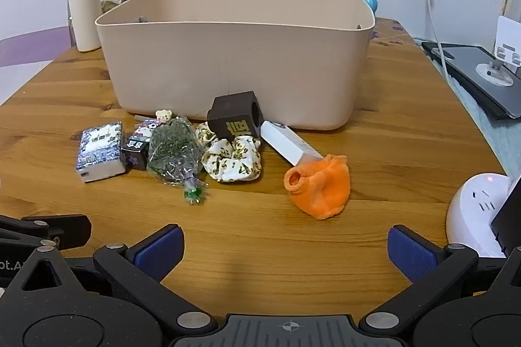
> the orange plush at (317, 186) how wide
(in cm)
Best guess: 5.3 cm.
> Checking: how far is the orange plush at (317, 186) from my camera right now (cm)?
About 25.6 cm.
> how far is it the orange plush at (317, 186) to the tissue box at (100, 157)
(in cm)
Around 20.4 cm.
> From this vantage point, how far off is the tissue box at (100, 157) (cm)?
Somewhere near 26.5 cm.
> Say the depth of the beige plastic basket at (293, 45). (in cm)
Maybe 27.4 cm.
